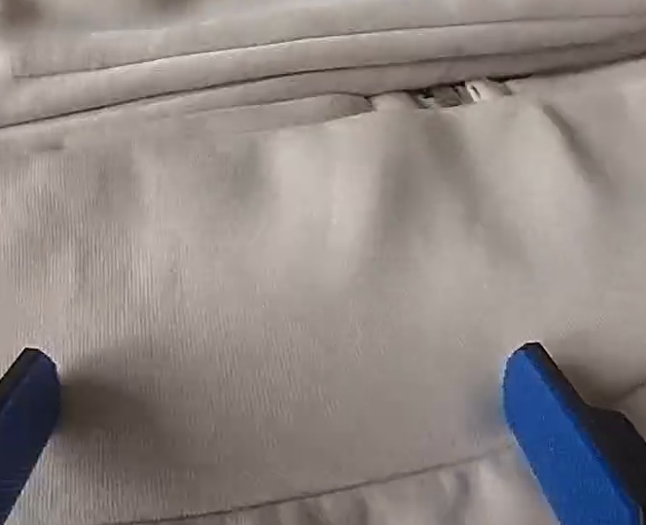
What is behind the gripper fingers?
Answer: Beige, wrinkled fabric
How far is the spot at pixel (454,266) to the large beige sweatshirt near (238,248)? Report lengths in millimeters.
Answer: 49
Which is the far one, the large beige sweatshirt near (238,248) or the spot at pixel (505,507)?
Answer: large beige sweatshirt near (238,248)
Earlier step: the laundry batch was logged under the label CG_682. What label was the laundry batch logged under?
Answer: CG_682
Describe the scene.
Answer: A piece of beige fabric with seams and soft folds fills the view. Two blue and black gripper fingers reach in from the lower left and lower right. Nothing is held between them.
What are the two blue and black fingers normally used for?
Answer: They are used for grasping and picking up objects.
